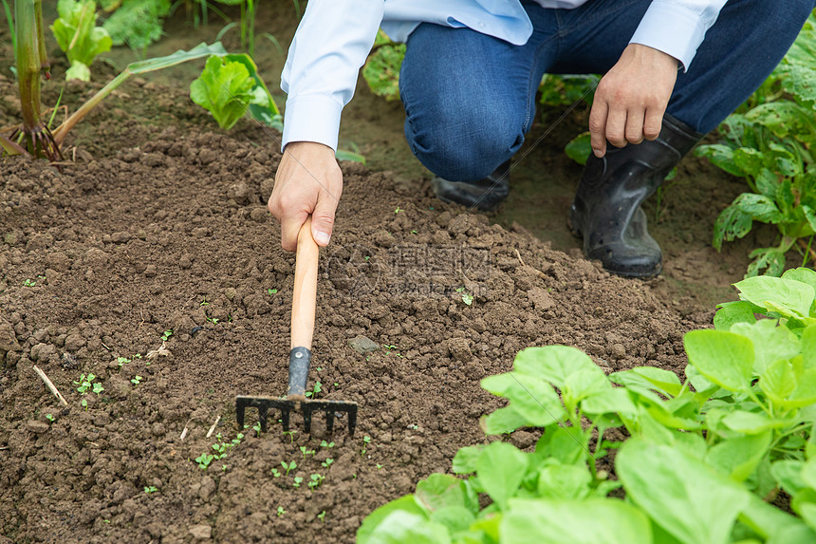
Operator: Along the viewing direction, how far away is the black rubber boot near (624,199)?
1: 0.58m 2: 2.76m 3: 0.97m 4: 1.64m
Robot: 4: 1.64m
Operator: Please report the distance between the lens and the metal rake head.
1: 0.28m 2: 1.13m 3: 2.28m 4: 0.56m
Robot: 2: 1.13m
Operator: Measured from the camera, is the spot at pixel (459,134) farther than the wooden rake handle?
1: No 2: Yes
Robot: 2: Yes
